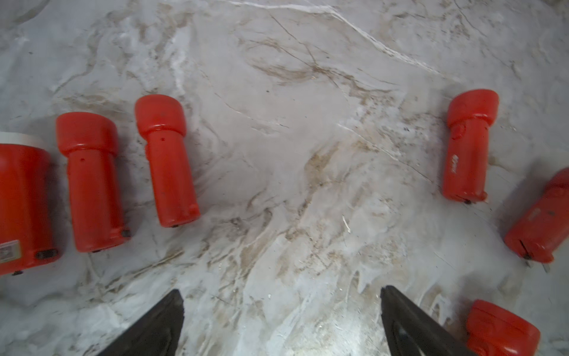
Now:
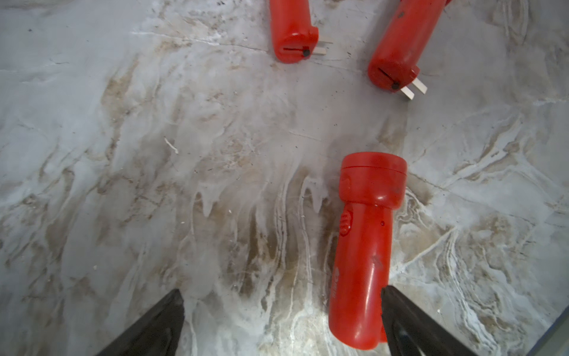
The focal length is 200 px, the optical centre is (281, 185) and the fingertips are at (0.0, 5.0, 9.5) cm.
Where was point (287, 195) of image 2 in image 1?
[422, 302]
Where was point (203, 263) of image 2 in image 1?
[348, 329]
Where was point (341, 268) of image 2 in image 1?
out of view
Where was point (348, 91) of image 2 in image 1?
[484, 240]
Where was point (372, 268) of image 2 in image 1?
out of view
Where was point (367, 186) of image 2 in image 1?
[502, 336]
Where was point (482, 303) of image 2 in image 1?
out of view
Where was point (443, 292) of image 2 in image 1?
out of view
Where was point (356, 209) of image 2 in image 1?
[490, 350]
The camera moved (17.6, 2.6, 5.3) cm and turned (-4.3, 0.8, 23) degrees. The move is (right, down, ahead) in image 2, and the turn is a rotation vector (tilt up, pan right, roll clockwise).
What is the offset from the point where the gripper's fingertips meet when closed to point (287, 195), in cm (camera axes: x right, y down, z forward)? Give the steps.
Same point in image 1: (422, 302)
Lens distortion: small
Without the rotation = (422, 302) rotated by (4.3, -0.8, -23) degrees = (444, 222)
Disparity in x = 444 - 287 = 157 px
Pixels from centre = 444 - 281 = 163 px
Depth = (focal length × move right - pixels from centre × move ahead) / disparity = (200 × 17.6 - 163 × 5.3) / 157 = (3520 - 863.9) / 157 = 2656.1 / 157 = 16.9 cm
Right of the camera = (x - centre x) × depth / focal length = (287 - 281) × 16.9 / 200 = 0.5 cm
Down from the camera = (y - centre y) × depth / focal length = (195 - 185) × 16.9 / 200 = 0.8 cm
Offset = (right, down, depth) - fingertips = (0.5, 0.8, 16.9) - (0.0, 5.0, 9.5) = (0.5, -4.2, 7.4) cm
Would the fingertips close on that exact spot? no
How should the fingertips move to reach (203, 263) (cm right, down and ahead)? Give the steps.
Same point in image 1: (348, 329)
Lens distortion: small
Without the rotation = (348, 329) rotated by (4.3, -0.8, -23) degrees = (388, 272)
Disparity in x = 388 - 203 = 185 px
Pixels from centre = 388 - 281 = 107 px
Depth = (focal length × move right - pixels from centre × move ahead) / disparity = (200 × 17.6 - 107 × 5.3) / 185 = (3520 - 567.1) / 185 = 2952.9 / 185 = 16.0 cm
Right of the camera ≈ -6.2 cm
Down from the camera ≈ 5.8 cm
Offset = (right, down, depth) - fingertips = (-6.2, 5.8, 16.0) - (0.0, 5.0, 9.5) = (-6.2, 0.8, 6.5) cm
Would the fingertips close on that exact spot? no
